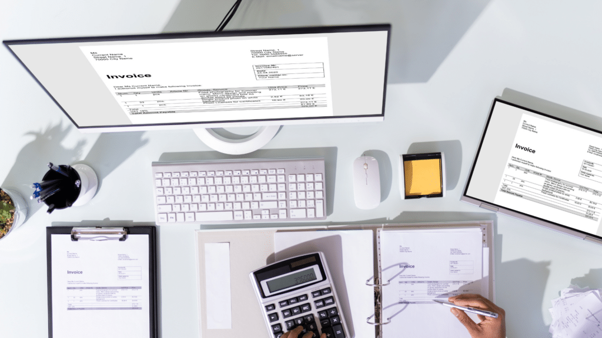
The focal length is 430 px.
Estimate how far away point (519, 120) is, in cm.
83.6
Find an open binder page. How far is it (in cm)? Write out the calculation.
Position in the image: (428, 279)
Endpoints: (394, 335), (457, 228)
Size in pixels = sqrt((457 - 394)^2 + (335 - 228)^2) = 124 px
True size: about 24.9 cm
Distance from the camera = focal length * true size / size in pixels = 430 * 24.9 / 124 = 86.3 cm
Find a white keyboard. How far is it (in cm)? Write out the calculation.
Position in the image: (239, 191)
Endpoints: (153, 192), (324, 189)
Size in pixels = sqrt((324 - 153)^2 + (192 - 189)^2) = 171 px
True size: about 34.2 cm
Distance from the camera = focal length * true size / size in pixels = 430 * 34.2 / 171 = 86.0 cm
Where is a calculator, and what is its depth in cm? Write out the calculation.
Position in the image: (300, 296)
Endpoints: (258, 269), (347, 333)
Size in pixels = sqrt((347 - 258)^2 + (333 - 269)^2) = 110 px
True size: about 21.5 cm
Distance from the camera = focal length * true size / size in pixels = 430 * 21.5 / 110 = 84.0 cm
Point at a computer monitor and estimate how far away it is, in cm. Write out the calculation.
Position in the image: (214, 78)
Endpoints: (36, 78), (385, 75)
Size in pixels = sqrt((385 - 36)^2 + (78 - 75)^2) = 349 px
True size: about 53.6 cm
Distance from the camera = focal length * true size / size in pixels = 430 * 53.6 / 349 = 66.0 cm
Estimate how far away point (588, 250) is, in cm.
86.2
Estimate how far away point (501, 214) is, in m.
0.866
